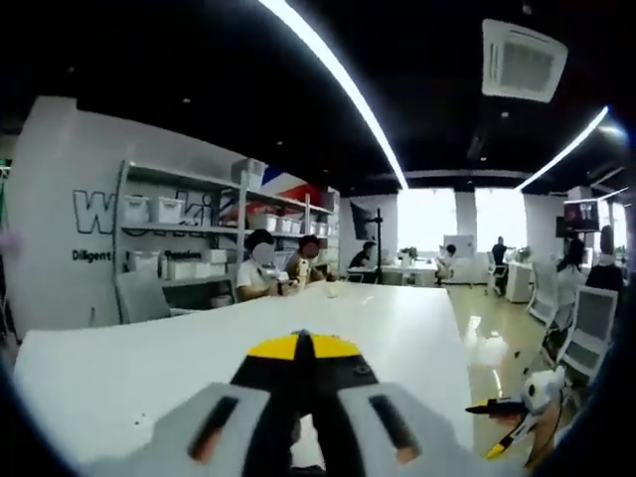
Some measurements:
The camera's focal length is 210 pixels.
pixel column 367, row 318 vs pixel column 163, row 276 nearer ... Pixel column 367, row 318
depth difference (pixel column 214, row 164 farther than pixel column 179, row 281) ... 3.4 feet
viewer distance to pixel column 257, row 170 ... 9.1 feet
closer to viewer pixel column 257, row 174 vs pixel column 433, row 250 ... Pixel column 257, row 174
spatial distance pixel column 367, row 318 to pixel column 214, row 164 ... 9.7 feet
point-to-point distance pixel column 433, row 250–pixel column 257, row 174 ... 16.7 feet
